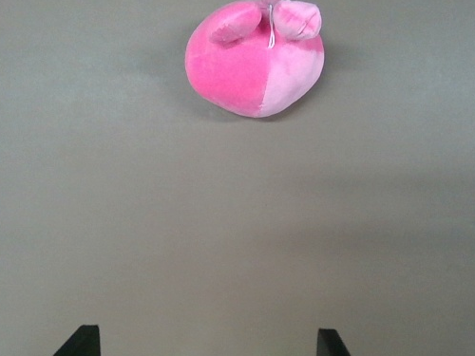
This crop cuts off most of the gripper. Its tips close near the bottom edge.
* **the pink toy @ (255, 54) L-R distance from jaws (mm; count right as positive):** 37
* **fingertip approach distance the pink toy @ (255, 54) (mm):** 284
* **Hand cam up/down from the tool axis for the pink toy @ (255, 54):** up
